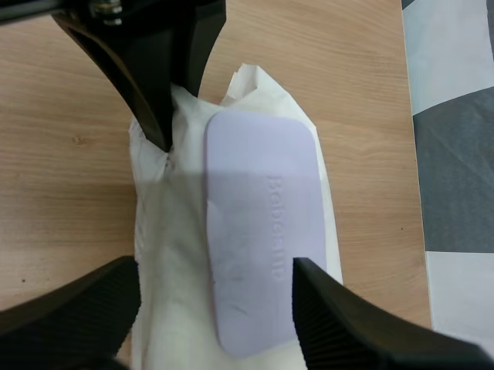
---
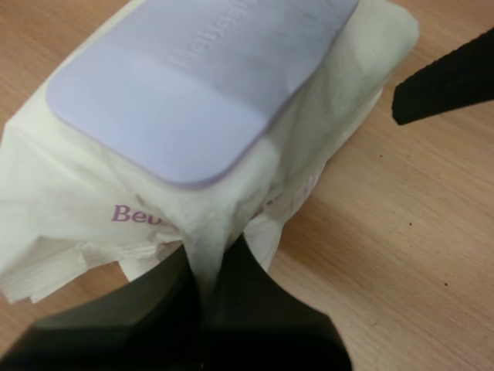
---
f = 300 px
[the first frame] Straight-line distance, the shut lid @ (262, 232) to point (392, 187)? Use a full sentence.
The Euclidean distance from the shut lid @ (262, 232) to point (392, 187) measures 8.5in.
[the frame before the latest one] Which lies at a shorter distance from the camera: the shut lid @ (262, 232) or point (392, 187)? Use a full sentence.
When the shut lid @ (262, 232) and point (392, 187) are compared by distance to the camera, the closer is the shut lid @ (262, 232).
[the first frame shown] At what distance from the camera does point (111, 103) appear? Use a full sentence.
Point (111, 103) appears at a camera distance of 7.4in.
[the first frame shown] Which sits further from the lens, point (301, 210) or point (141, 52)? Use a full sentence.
Between point (141, 52) and point (301, 210), the one lying at greater depth is point (301, 210).
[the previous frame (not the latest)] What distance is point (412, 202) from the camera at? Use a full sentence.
Seen from the camera, point (412, 202) lies at a depth of 12.4in.
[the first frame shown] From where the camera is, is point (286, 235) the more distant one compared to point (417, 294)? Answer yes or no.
No
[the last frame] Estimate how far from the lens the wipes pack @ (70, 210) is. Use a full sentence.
The camera sees the wipes pack @ (70, 210) at a depth of 4.4in.
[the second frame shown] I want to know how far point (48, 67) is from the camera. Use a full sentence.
Point (48, 67) sits 7.2in from the camera.
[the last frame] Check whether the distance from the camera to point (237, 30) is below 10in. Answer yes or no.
Yes
